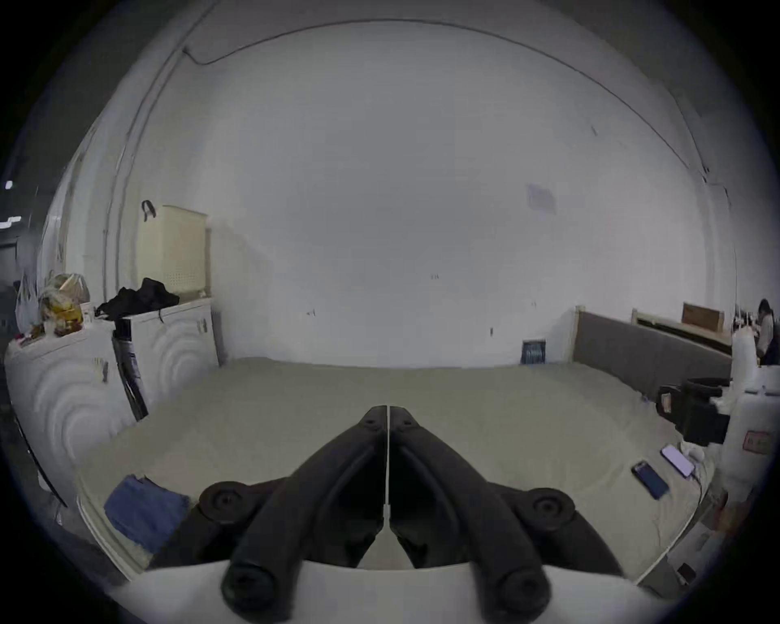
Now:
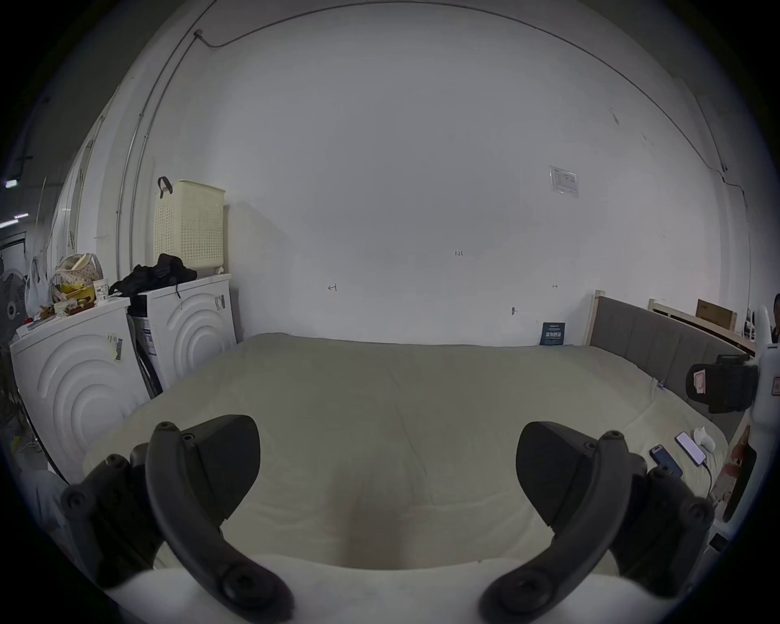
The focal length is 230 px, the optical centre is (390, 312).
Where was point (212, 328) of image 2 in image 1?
[194, 352]
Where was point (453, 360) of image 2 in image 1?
[431, 384]
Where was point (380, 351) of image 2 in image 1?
[358, 375]
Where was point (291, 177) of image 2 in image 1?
[271, 202]
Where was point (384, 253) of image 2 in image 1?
[361, 278]
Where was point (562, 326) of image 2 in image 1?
[543, 343]
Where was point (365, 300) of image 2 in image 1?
[343, 324]
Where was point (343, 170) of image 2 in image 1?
[321, 195]
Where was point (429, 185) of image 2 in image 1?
[405, 209]
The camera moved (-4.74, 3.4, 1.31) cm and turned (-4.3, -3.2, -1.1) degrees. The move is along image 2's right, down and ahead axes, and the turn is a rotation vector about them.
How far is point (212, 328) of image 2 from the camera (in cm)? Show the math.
In image 1: (194, 352)
Lens distortion: too large to triangulate
Depth by eye ≈ 94.5 cm
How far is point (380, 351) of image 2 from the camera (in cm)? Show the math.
In image 1: (358, 375)
Lens distortion: small
Without the rotation = (358, 375) rotated by (4.3, 3.2, 1.1) degrees = (370, 356)
Shift in x = 370 − 380 = -10 px
Pixels from centre = 370 − 390 = -20 px
Depth = (focal length × move right − pixels from centre × move ahead) / shift = (230 × (-4.74) − (-20) × 1.31) / (-10) = (-1090.2 − (-26.2)) / (-10) = -1064 / (-10) = 106.4 cm
